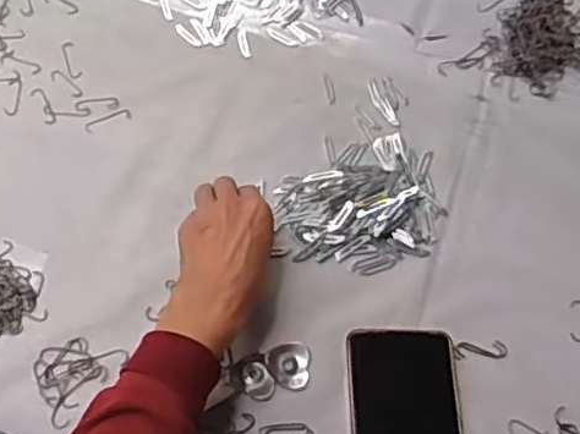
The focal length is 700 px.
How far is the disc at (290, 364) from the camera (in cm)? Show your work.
Endpoints: (292, 342), (292, 392)
Physical size ≈ 3.8 cm
Size in pixels = 392 - 342 = 50 px
Distance from the camera = focal length × physical size / size in pixels = 700 × 3.8 / 50 = 53.2 cm
